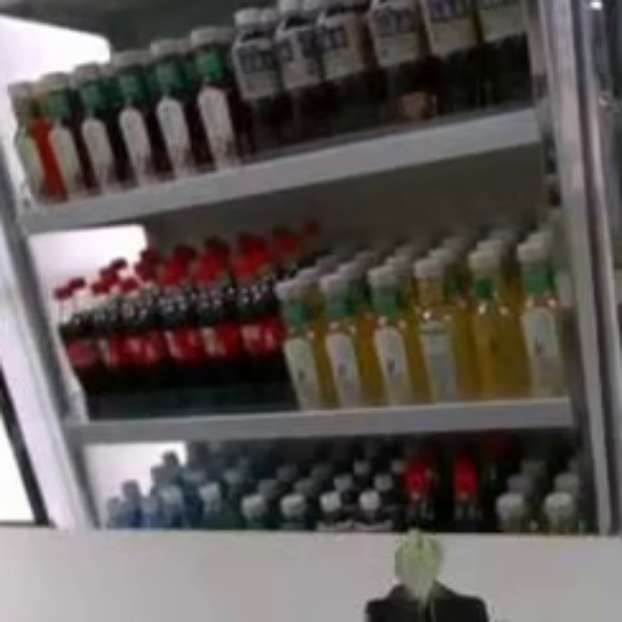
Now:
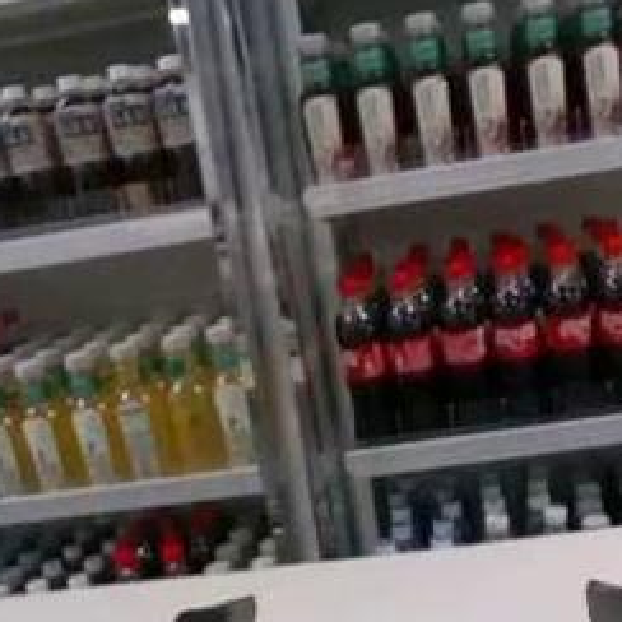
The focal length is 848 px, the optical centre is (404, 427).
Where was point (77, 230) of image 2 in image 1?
[390, 138]
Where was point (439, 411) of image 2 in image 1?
out of view
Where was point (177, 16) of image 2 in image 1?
out of view
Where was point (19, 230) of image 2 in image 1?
[330, 139]
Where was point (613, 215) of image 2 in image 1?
out of view
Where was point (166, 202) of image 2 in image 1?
[482, 105]
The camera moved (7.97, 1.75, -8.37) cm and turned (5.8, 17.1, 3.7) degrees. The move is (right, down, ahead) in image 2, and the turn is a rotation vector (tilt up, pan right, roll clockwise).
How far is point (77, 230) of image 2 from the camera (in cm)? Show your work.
Same point in image 1: (390, 138)
Lens distortion: small
Corrected for the turn = (390, 138) rotated by (-5.8, -17.1, -3.7) degrees = (115, 229)
Parallax in x = 115 - 77 = 38 px
Pixels from centre = 115 - 404 = -289 px
Depth = (focal length * move right - pixels from centre * move ahead) / parallax = (848 * 7.97 - (-289) * (-8.37)) / 38 = (6758.56 - 2418.93) / 38 = 4339.63 / 38 = 114.2 cm
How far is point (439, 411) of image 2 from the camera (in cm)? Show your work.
Same point in image 1: out of view, so can't triangulate
Estimated depth ~ 117.7 cm
